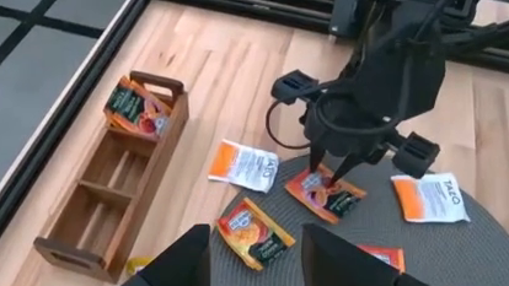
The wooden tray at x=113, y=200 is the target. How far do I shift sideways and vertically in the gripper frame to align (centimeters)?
13.1 cm to the left, 12.1 cm down.
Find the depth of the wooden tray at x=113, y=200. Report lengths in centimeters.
Around 43.9 cm.
